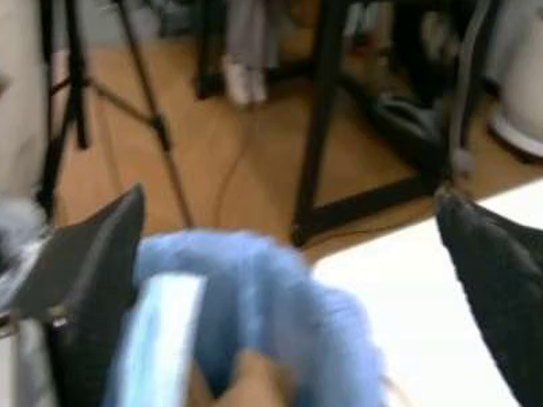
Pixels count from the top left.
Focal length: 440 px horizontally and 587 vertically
Out of the surface at 528,61 and the surface at 20,30, which one is the farther away? Reply in plain English. The surface at 528,61 is the more distant one.
Give me the range from the camera to the surface at 498,148. Use meters. A rough figure will do. Reply in plain English. I'd say 2.3 m.
What distance is the surface at 489,2 from the camera at, in meters? A rough figure will do. Reply in plain English. Maybe 1.5 m.
